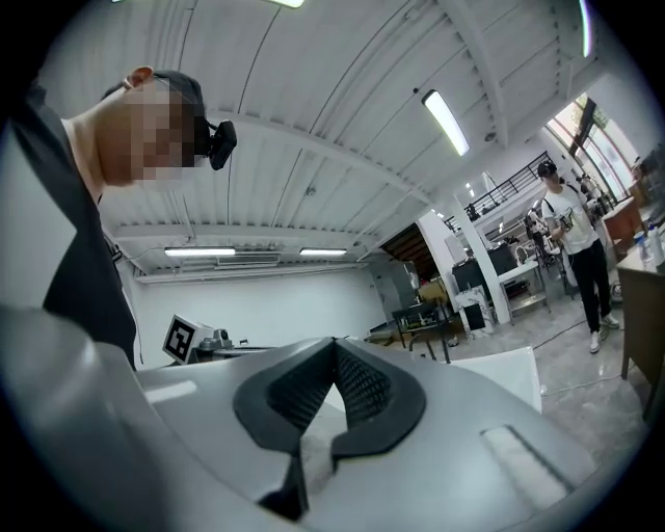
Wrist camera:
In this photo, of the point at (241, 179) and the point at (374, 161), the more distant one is the point at (374, 161).
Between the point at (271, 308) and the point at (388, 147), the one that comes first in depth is the point at (388, 147).
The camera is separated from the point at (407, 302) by 3.82 meters.
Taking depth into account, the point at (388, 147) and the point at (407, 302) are 3.52 meters apart.
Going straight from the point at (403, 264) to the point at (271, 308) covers 3.55 meters.
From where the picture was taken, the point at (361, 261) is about 5.30 meters away.
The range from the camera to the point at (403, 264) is 3.93 meters.
